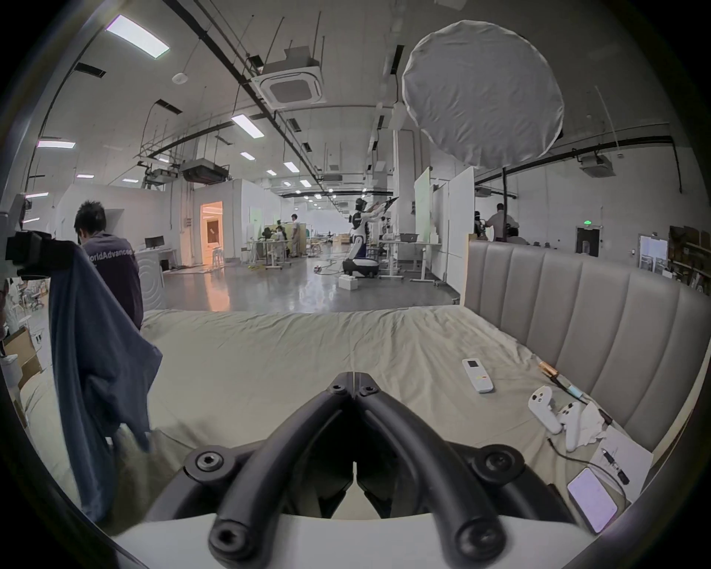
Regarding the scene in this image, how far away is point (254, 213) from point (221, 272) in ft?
8.75

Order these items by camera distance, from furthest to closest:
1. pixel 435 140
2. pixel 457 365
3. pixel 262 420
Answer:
1. pixel 435 140
2. pixel 457 365
3. pixel 262 420

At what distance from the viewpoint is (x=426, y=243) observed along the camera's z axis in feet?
11.94

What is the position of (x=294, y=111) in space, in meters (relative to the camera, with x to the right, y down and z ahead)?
(-1.915, -5.385, 4.904)

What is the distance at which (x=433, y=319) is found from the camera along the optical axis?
35.06 inches

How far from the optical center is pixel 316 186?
6.99 m

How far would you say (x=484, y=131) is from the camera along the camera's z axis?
0.75m

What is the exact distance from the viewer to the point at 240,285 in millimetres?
3755

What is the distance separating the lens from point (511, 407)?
34.6 centimetres

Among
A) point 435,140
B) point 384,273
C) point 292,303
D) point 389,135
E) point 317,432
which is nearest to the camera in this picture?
point 317,432

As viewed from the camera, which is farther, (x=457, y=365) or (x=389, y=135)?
(x=389, y=135)

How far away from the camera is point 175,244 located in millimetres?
5322

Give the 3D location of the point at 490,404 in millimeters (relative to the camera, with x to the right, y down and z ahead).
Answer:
(316, 281, 375)

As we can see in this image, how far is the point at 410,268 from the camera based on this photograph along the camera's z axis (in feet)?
16.57

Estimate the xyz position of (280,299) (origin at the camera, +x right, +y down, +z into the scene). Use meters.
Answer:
(-1.095, 0.215, 2.947)

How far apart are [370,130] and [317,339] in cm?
721.0

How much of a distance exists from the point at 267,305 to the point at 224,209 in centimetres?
547.6

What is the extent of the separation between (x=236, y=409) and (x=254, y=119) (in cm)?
539.6

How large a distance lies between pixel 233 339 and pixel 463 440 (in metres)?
0.80

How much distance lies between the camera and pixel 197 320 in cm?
84.4

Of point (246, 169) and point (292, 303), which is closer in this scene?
point (292, 303)

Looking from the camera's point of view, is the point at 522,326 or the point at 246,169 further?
the point at 246,169

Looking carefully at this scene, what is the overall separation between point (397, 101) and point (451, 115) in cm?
345.8
